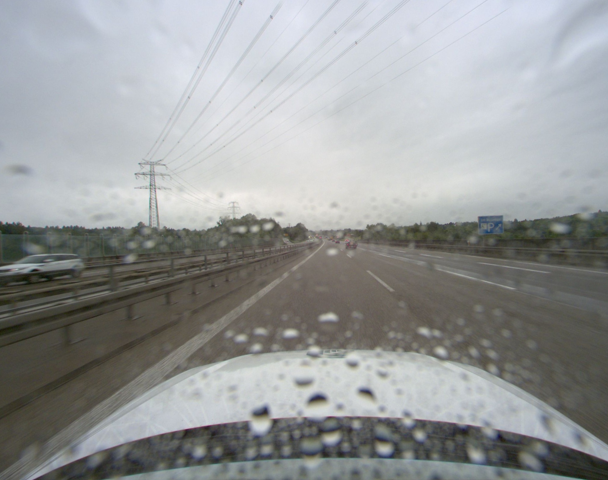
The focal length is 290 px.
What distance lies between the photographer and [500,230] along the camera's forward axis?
26.6m

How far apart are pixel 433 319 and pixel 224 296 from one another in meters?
5.47

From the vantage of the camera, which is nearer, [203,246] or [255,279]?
[255,279]

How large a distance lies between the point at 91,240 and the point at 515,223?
141 feet

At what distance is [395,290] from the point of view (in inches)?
349

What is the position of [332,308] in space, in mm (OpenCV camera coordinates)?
(686, 1567, 6705)

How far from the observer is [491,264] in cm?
1634

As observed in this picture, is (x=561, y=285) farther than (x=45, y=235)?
No

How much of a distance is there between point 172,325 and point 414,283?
791 centimetres

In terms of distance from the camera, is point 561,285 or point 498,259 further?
point 498,259

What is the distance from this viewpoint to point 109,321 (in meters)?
5.99

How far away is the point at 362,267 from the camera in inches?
664

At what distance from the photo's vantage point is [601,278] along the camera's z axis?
32.2ft

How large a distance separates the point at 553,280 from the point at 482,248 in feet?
60.2

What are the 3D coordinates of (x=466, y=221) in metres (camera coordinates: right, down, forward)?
(16.02, -1.82, 27.55)

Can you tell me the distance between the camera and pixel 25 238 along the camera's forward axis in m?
26.4

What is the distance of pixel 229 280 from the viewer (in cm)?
1152

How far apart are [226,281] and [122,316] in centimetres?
488

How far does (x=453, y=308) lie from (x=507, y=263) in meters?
13.7

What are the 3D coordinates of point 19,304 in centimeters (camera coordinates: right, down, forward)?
(-551, 124, 618)

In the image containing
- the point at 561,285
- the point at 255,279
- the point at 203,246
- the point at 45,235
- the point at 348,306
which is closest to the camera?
the point at 348,306

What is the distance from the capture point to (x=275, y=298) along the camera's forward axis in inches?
325

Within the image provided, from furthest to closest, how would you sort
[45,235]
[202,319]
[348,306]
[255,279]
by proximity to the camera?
1. [45,235]
2. [255,279]
3. [348,306]
4. [202,319]
